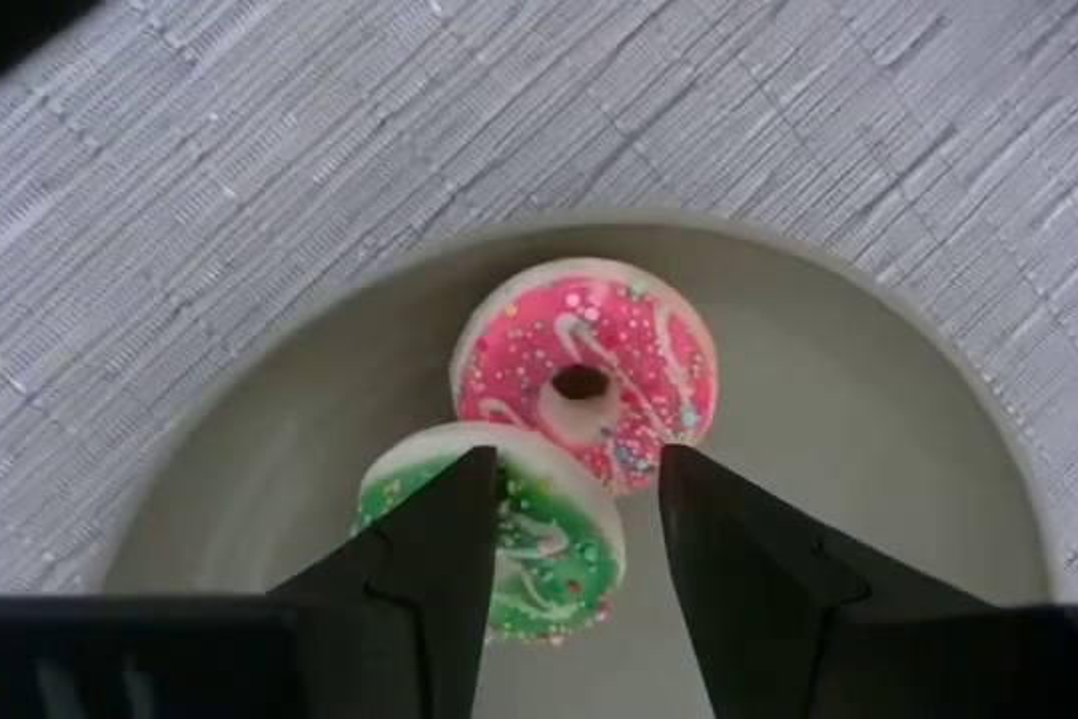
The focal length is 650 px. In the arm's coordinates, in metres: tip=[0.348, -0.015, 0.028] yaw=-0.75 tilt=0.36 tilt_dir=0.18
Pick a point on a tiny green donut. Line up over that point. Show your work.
Tiny green donut: pixel (532, 550)
Going straight down, the gripper lands at: (585, 478)
Gap right in the image: about -0.009 m
Gap up in the image: about -0.012 m
Image right, in the arm's axes = (cos(yaw), sin(yaw)) = (cos(-0.75), sin(-0.75)) = (0.732, -0.682)
Image up, in the arm's axes = (-sin(yaw), cos(yaw)) = (0.682, 0.732)
Move = gap right * image right + gap up * image up = -0.009 * (0.732, -0.682) + (-0.012) * (0.682, 0.732) = (-0.015, -0.003) m
Goal = tip + move = (0.348, -0.015) + (-0.015, -0.003) = (0.333, -0.018) m
Distance to move = sqrt((-0.015)^2 + (-0.003)^2) = 0.015 m
Lined up already (within 0.02 m)? 0.015 < 0.02, so yes
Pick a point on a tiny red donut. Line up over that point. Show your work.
Tiny red donut: pixel (579, 376)
Going straight down, the gripper lands at: (585, 478)
Gap right in the image: about 0.002 m
Gap up in the image: about 0.017 m
Image right, in the arm's axes = (cos(yaw), sin(yaw)) = (cos(-0.75), sin(-0.75)) = (0.732, -0.682)
Image up, in the arm's axes = (-sin(yaw), cos(yaw)) = (0.682, 0.732)
Move = gap right * image right + gap up * image up = 0.002 * (0.732, -0.682) + 0.017 * (0.682, 0.732) = (0.013, 0.011) m
Goal = tip + move = (0.348, -0.015) + (0.013, 0.011) = (0.361, -0.004) m
Distance to move = sqrt(0.013^2 + 0.011^2) = 0.017 m
Lined up already (within 0.02 m)? 0.017 < 0.02, so yes
